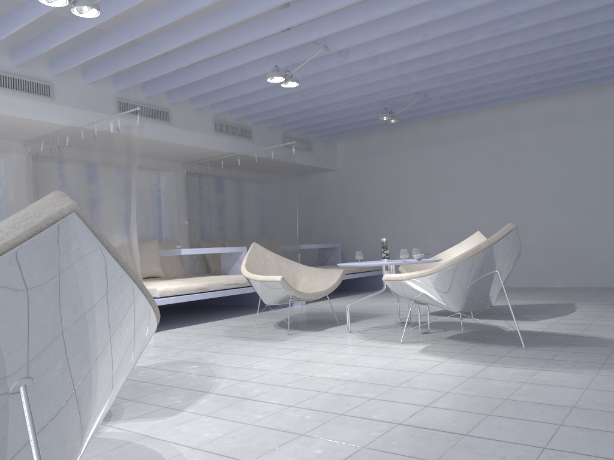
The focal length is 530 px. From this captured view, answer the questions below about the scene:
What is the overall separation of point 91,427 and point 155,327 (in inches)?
9.0

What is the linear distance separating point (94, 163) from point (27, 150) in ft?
4.27

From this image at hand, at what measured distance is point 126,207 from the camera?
4708mm

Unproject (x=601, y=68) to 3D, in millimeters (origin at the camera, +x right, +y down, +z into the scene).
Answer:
(3335, -1832, 6029)

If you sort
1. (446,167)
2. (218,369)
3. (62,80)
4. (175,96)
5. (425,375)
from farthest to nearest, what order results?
(446,167) > (175,96) > (62,80) > (218,369) > (425,375)

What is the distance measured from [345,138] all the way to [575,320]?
5.54 meters

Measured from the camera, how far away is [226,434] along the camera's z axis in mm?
1935

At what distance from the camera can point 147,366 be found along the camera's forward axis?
323cm

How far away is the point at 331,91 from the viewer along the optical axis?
6107 mm

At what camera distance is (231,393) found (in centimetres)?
250

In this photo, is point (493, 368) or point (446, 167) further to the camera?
point (446, 167)

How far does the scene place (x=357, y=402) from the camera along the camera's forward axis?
2244 millimetres

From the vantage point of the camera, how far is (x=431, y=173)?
8.08 m

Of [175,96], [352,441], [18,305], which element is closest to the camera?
[18,305]

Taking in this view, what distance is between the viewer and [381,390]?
241cm

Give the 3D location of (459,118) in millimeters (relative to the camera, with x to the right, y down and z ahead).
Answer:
(2246, -1637, 7826)

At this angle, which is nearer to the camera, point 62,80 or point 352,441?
point 352,441

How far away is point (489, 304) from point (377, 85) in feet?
11.3

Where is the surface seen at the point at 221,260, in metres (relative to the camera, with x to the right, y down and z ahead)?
(-1.12, 0.40, 6.97)

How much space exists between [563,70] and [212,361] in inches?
199

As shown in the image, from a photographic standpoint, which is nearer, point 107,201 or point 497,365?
point 497,365

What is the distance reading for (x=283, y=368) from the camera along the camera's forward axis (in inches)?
117

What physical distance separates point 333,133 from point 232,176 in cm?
229
